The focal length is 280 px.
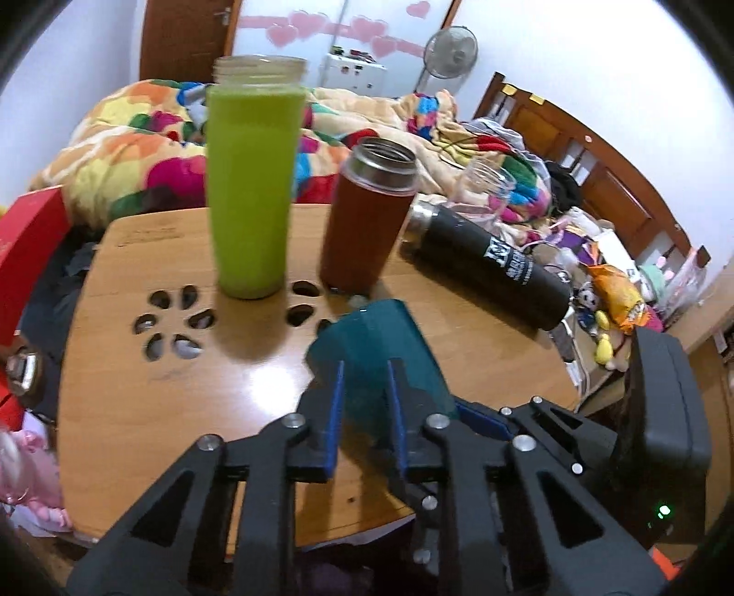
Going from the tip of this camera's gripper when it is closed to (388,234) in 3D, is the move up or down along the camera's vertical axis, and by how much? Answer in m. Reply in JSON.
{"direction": "up", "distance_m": 0.081}

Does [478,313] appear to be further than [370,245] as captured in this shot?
Yes

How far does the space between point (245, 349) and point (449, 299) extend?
205mm

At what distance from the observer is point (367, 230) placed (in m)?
0.200

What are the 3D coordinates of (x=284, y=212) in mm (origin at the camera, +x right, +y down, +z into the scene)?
(-57, -57, 181)

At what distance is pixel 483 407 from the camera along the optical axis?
0.526 feet

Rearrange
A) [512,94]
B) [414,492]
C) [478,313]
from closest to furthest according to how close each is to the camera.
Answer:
[414,492] < [478,313] < [512,94]

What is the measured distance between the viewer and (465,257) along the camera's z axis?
277 millimetres

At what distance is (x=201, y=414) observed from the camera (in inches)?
6.10

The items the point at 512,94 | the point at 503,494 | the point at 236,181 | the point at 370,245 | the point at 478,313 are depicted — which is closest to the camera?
the point at 503,494

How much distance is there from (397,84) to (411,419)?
7.942 feet

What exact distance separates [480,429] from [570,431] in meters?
0.061

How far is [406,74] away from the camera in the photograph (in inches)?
67.27

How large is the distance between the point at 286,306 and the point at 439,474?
7.52 inches

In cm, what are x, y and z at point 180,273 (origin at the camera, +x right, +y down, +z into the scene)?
(-17.2, -2.1, 21.8)

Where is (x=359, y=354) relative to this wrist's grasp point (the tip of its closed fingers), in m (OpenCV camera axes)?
(-0.004, -0.006, 0.009)

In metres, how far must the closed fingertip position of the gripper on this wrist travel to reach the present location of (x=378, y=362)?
0.008

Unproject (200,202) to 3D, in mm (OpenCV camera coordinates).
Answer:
(-288, -160, 405)

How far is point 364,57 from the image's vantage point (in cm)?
128.6

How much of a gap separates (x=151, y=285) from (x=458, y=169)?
0.808 metres

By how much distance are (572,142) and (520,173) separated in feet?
2.207

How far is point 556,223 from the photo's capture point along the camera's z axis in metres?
0.845

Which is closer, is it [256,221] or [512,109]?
[256,221]

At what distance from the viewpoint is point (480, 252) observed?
0.271 m

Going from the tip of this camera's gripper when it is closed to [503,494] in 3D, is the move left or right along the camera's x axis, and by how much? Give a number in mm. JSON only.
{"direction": "right", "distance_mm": 39}

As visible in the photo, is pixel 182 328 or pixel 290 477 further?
pixel 182 328

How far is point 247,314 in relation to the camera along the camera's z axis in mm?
215
